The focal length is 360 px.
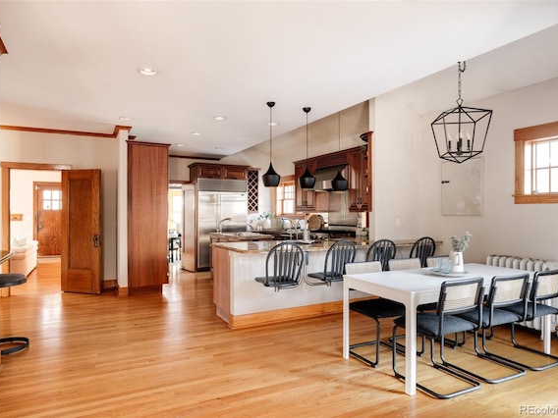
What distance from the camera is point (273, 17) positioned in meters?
2.43

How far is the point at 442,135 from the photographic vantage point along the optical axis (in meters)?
5.17

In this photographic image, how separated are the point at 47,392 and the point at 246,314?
2.07 m

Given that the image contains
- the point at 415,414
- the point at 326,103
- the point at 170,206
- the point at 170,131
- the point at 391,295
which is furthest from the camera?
the point at 170,206

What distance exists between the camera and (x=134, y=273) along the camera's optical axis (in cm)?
570

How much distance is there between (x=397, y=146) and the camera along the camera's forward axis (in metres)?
5.40

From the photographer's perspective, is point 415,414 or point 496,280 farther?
point 496,280

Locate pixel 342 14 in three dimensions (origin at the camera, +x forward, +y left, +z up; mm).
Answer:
(2422, -425, 1312)

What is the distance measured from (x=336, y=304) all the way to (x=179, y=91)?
10.8 feet

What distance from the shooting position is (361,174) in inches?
236

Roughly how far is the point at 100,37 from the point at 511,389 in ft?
13.4

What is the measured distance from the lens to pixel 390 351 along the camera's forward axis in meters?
3.47

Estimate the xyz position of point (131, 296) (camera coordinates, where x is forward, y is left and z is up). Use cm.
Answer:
(561, 235, -139)

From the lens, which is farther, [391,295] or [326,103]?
[326,103]

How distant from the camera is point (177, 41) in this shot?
276 centimetres

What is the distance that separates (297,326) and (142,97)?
3.22 metres

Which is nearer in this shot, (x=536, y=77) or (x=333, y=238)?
(x=536, y=77)

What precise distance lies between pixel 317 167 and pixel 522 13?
4.83 meters

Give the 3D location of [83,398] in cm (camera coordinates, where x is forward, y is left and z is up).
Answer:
(252, 140, -136)

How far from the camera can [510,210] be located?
4.35 meters

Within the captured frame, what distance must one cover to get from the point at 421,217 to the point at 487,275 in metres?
2.26

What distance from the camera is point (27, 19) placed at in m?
2.42

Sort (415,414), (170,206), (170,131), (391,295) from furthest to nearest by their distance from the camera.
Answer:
1. (170,206)
2. (170,131)
3. (391,295)
4. (415,414)
